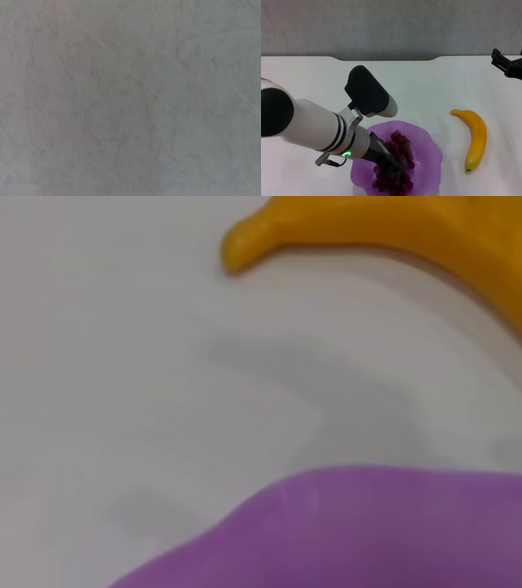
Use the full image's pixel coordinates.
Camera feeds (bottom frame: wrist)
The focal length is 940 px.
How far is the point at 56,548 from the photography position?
1.059 ft

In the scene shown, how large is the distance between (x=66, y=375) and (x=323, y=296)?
0.344 ft

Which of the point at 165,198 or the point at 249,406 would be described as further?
the point at 165,198

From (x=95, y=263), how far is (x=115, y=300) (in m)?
0.022

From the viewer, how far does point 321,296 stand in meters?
0.380

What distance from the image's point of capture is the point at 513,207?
0.357 metres

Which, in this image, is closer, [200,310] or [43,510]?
[43,510]

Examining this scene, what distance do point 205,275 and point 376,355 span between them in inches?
3.12

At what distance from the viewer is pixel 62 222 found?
16.14 inches

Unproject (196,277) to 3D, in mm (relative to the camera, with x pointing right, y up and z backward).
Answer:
(-26, 46, -389)

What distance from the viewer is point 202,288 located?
15.19 inches

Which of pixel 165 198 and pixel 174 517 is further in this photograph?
pixel 165 198

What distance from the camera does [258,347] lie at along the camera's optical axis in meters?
0.367

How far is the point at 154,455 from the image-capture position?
13.46 inches

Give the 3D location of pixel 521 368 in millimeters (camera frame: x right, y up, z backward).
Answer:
(99, 9, -355)

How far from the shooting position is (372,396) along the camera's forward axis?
351 millimetres

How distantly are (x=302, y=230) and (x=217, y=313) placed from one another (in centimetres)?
4.7
